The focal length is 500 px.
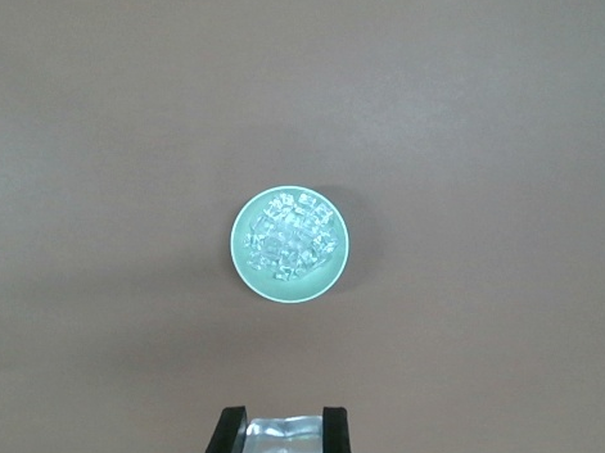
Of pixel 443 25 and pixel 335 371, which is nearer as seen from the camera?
pixel 443 25

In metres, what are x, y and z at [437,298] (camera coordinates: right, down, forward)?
(0.169, 0.090, 0.613)

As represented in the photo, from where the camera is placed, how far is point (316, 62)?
23.33 inches

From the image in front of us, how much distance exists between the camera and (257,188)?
0.610 metres

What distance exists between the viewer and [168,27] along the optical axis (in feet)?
1.958

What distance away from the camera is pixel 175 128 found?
1.997 feet

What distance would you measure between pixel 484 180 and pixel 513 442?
1.133 ft

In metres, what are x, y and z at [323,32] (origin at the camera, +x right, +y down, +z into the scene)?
(0.024, -0.225, 0.589)

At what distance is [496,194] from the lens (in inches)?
23.52

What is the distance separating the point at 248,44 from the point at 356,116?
0.151m

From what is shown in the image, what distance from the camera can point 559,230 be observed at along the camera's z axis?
59.8cm

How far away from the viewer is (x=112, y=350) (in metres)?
0.640

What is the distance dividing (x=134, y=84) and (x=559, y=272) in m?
0.566

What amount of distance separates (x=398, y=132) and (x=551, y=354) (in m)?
0.342

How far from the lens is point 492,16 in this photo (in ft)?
1.895

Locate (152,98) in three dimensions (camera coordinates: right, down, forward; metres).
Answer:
(-0.179, -0.153, 0.606)

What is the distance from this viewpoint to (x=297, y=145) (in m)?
0.603

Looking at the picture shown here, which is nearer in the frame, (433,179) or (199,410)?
(433,179)

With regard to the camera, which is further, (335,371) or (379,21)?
(335,371)

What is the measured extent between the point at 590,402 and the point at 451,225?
29.9cm

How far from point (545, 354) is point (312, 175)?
373 mm
